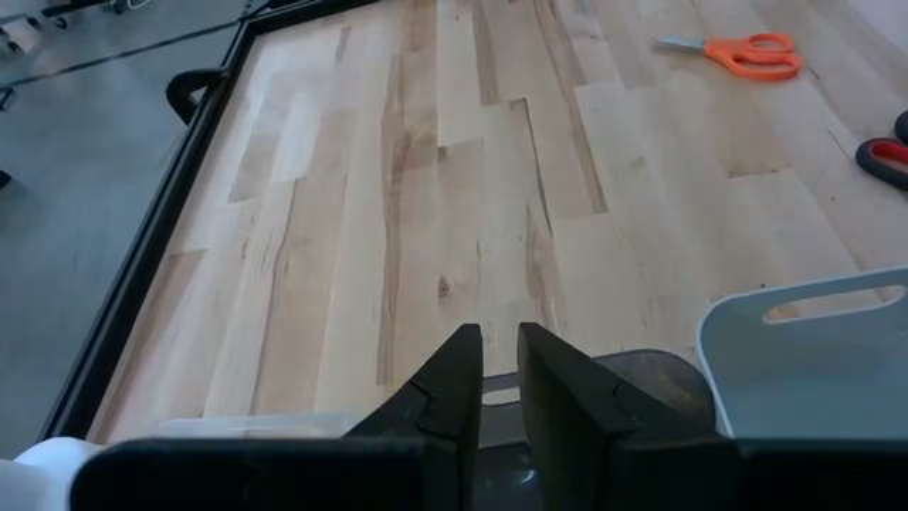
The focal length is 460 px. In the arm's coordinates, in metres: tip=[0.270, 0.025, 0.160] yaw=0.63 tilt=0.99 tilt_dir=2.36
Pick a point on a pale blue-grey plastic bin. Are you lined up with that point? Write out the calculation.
Pale blue-grey plastic bin: pixel (805, 375)
Spot straight below the gripper: (557, 479)
Error right in the image ≈ 0.137 m
Error up in the image ≈ 0.041 m
Image right, in the arm's axes = (cos(yaw), sin(yaw)) = (cos(0.63), sin(0.63)) = (0.808, 0.589)
Image up, in the arm's axes = (-sin(yaw), cos(yaw)) = (-0.589, 0.808)
Move = error right * image right + error up * image up = 0.137 * (0.808, 0.589) + 0.041 * (-0.589, 0.808) = (0.087, 0.114) m
Goal = tip + move = (0.270, 0.025) + (0.087, 0.114) = (0.357, 0.139) m
Length of the move = sqrt(0.087^2 + 0.114^2) = 0.143 m
Lined up (within 0.02 m)? 0.143 >= 0.02, so no
